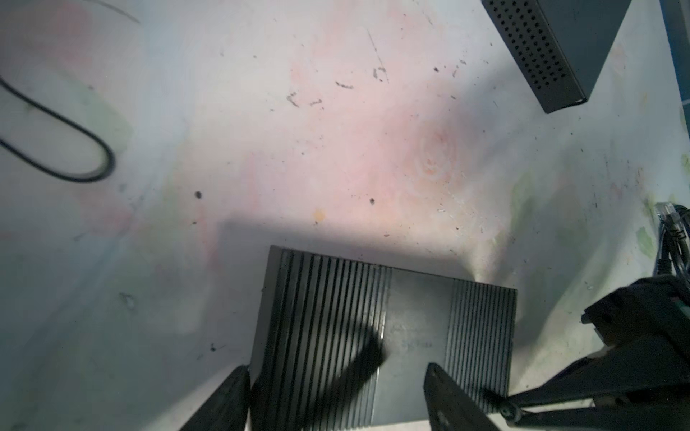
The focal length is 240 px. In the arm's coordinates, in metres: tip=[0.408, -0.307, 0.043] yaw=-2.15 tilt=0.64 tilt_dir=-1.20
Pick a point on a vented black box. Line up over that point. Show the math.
Vented black box: at (559, 35)
Going straight down, the gripper lands at: (332, 374)
Offset right in the picture ≈ 0.166 m
Offset up in the picture ≈ 0.180 m
Picture right, in the arm's axes = (cos(yaw), sin(yaw)) = (cos(-2.15), sin(-2.15)) = (-0.547, -0.837)
Picture up, in the arm's axes = (-sin(yaw), cos(yaw)) = (0.837, -0.547)
Move = offset right × picture right + offset up × picture up = 0.166 × (-0.547, -0.837) + 0.180 × (0.837, -0.547) = (0.060, -0.237) m
New position = tip + move = (0.408, -0.307) + (0.060, -0.237) = (0.468, -0.544) m
Distance to move = √(0.060² + (-0.237)²) = 0.244 m
Lined up before the move (within 0.02 m)? 0.244 ≥ 0.02, so no
